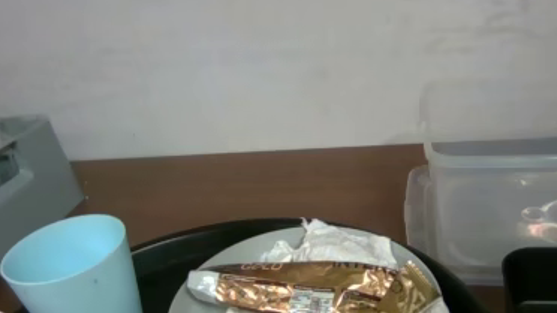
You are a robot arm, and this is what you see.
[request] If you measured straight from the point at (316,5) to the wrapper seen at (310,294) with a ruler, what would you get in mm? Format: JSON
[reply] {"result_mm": 362}
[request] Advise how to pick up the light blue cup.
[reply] Grip it gently by its sides or rim and keep it upright, in case there is something inside.
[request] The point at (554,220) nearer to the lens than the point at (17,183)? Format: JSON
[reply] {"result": true}
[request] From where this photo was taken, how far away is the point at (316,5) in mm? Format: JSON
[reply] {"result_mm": 566}
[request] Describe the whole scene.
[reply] A brown surface stands against a plain whitish wall, with a black tray-like item holding a pale dish in the foreground. On the dish are a gold wrapper and crumpled white material, and a light blue cup stands to the left in front of a grey object. On the right is a clear plastic container, with a dark object partly in view at the edge.
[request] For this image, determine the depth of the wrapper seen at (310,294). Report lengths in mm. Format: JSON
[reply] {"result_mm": 318}
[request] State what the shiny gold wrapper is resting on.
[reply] The shiny gold wrapper is on a pale, round dish, along with crumpled white tissue-like material.
